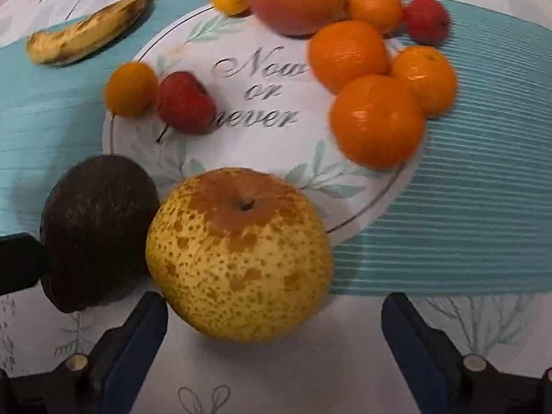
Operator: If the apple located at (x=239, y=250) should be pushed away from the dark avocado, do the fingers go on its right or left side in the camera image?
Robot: Left
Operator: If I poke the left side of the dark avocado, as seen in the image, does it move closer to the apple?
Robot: Yes
